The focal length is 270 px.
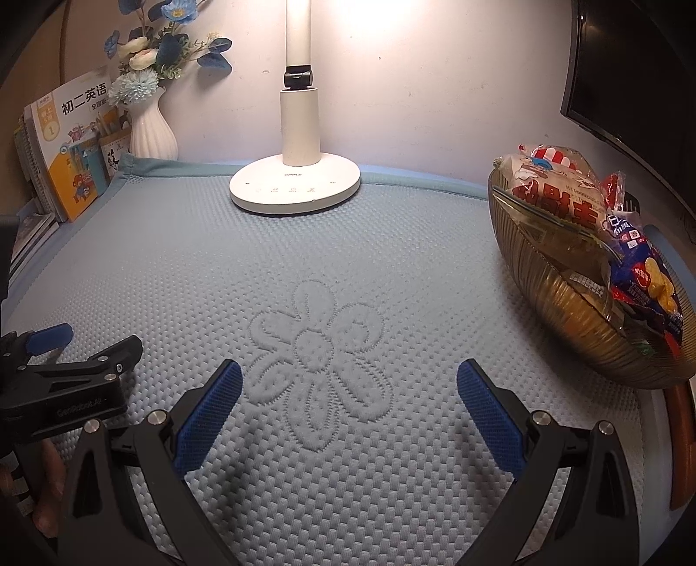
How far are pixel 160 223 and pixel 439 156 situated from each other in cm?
38.5

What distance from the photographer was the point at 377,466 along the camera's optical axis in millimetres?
109

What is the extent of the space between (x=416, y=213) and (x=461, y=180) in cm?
16.9

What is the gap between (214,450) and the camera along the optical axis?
108 millimetres

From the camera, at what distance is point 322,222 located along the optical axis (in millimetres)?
248

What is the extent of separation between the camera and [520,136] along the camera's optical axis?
0.291m

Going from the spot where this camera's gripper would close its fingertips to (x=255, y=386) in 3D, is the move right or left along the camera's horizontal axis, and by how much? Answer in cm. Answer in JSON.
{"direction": "left", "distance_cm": 5.3}

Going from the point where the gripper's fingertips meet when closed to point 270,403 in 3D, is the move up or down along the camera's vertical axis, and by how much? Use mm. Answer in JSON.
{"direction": "down", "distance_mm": 26}

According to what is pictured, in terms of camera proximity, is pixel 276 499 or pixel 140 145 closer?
pixel 276 499

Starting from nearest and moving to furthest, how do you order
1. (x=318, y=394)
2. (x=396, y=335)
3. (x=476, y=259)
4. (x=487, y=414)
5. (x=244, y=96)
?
(x=487, y=414), (x=318, y=394), (x=396, y=335), (x=476, y=259), (x=244, y=96)

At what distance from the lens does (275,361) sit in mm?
148

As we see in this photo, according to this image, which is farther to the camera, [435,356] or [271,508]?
[435,356]

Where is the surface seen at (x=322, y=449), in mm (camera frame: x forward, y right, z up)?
(115, -12, -80)

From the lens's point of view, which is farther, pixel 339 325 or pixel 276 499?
pixel 339 325

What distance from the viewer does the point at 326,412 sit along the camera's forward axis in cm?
12.9

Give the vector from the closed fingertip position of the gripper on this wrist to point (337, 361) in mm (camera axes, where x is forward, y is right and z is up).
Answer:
(21, -7, -6)

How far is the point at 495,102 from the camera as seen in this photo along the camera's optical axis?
0.267m

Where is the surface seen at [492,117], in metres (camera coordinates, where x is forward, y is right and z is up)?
(0.285, 0.204, 0.241)

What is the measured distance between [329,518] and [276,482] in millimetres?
31

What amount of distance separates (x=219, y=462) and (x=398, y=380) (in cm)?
10.8

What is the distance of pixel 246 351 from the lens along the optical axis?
0.152 metres

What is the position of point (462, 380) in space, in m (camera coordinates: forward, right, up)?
(0.105, 0.050, -0.041)

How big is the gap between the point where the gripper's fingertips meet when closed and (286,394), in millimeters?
41

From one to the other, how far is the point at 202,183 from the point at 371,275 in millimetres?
284

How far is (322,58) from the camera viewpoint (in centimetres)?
27.1

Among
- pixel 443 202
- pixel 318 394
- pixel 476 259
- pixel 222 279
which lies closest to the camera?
pixel 318 394

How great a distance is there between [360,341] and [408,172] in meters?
0.296
